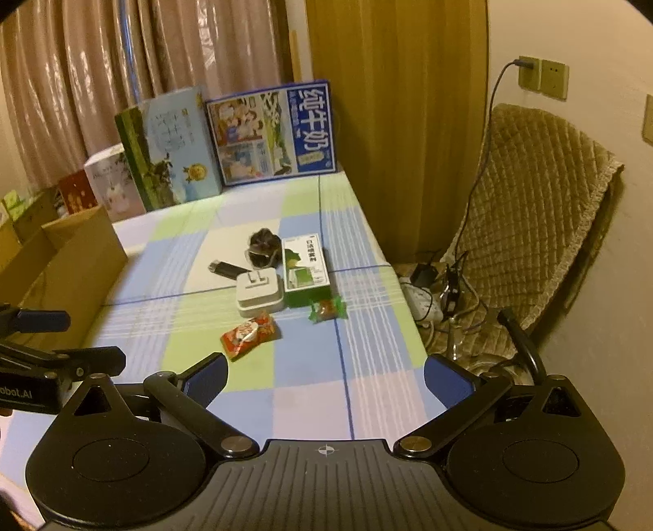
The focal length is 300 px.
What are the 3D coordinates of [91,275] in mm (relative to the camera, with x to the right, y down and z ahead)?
(-395, -12, 402)

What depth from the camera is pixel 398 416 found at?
267 mm

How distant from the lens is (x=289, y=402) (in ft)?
0.953

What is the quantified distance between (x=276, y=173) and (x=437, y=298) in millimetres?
516

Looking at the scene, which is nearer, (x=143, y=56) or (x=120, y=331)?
(x=120, y=331)

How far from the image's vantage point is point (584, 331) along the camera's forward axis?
51.5 centimetres

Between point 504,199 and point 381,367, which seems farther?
point 504,199

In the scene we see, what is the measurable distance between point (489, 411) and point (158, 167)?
0.746 meters

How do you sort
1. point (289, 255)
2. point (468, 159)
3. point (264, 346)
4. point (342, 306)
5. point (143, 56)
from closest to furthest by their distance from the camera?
1. point (264, 346)
2. point (342, 306)
3. point (289, 255)
4. point (468, 159)
5. point (143, 56)

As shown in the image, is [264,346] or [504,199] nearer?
[264,346]

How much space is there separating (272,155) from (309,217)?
0.222m

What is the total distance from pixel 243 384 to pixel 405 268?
0.743m

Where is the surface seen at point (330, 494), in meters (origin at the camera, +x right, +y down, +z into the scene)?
(0.001, 0.037, 0.044)

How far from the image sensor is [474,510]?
37 millimetres

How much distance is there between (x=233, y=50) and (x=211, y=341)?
1468mm

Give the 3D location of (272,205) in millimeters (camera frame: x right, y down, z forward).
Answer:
(-110, -158, 608)

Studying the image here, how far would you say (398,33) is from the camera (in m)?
0.559

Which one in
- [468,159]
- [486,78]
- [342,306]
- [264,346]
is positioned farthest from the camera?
[468,159]

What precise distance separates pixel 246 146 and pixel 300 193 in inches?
7.06

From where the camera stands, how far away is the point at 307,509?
40 mm

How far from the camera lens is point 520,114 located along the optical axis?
0.531m

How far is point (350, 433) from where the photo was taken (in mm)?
259

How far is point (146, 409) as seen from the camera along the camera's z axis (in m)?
0.073
